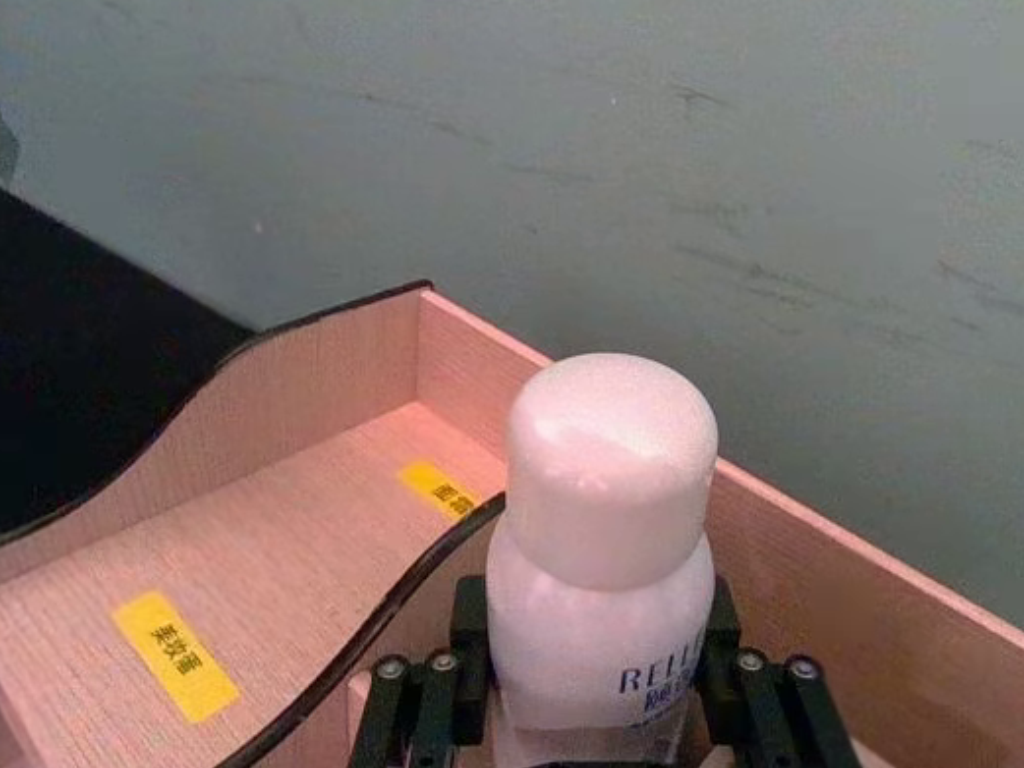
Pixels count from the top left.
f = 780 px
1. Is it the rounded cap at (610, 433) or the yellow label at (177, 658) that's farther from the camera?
The yellow label.
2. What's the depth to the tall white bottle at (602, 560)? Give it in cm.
Approx. 12.1 centimetres.
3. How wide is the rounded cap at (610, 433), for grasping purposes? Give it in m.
Approx. 0.031 metres.
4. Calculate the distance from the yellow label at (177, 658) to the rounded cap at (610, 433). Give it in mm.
Approx. 170 millimetres.
